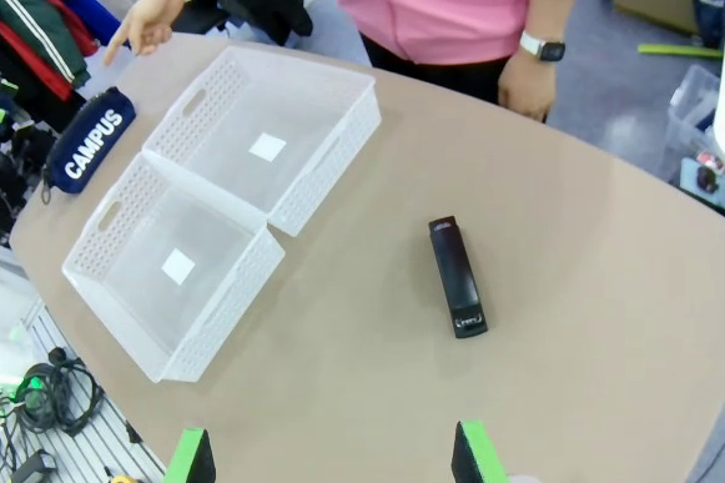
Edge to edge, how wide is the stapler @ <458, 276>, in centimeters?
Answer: Approximately 3.0 centimeters
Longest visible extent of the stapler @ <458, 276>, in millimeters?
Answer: Approximately 119 millimeters
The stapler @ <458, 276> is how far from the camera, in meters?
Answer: Approximately 0.411 meters
